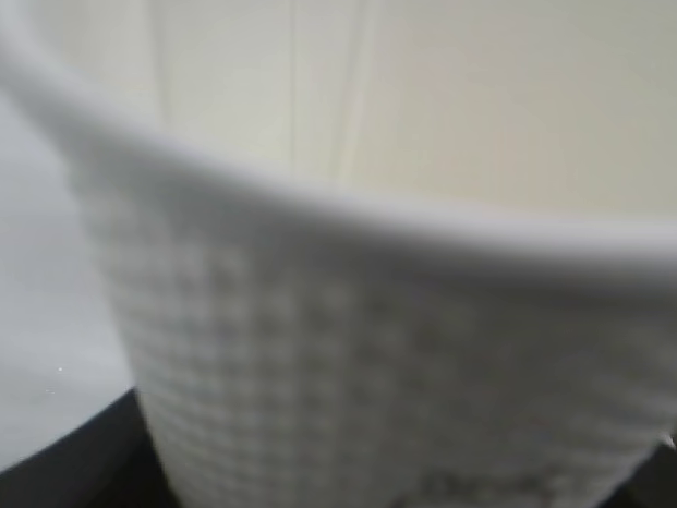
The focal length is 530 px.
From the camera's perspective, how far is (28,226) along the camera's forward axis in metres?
0.293

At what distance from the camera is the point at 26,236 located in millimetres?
286

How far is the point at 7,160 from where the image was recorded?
34.0cm

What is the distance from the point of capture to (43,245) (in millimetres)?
283

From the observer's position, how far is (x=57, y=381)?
0.218 metres

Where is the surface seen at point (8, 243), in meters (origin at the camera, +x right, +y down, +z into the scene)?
(-0.169, -0.005, 0.278)

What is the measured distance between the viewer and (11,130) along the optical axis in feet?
1.225

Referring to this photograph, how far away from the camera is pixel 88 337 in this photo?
0.784 ft

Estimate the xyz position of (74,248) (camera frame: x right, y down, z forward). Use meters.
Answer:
(-0.139, -0.003, 0.286)

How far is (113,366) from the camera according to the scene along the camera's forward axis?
23.1 cm

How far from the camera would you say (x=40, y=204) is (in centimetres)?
31.1
